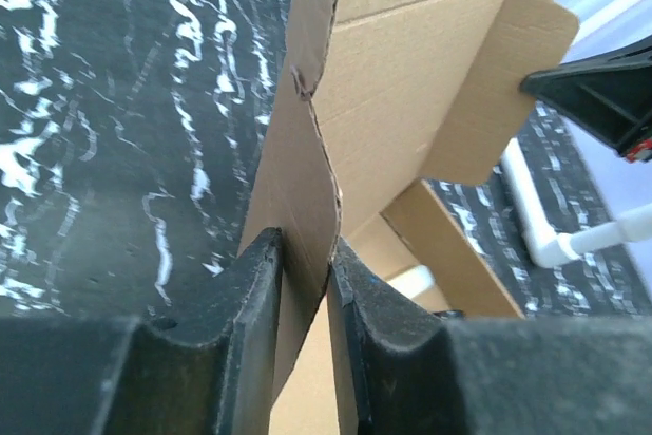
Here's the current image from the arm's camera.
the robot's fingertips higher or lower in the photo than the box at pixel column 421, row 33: lower
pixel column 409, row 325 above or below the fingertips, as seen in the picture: below
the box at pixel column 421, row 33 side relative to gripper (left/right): right
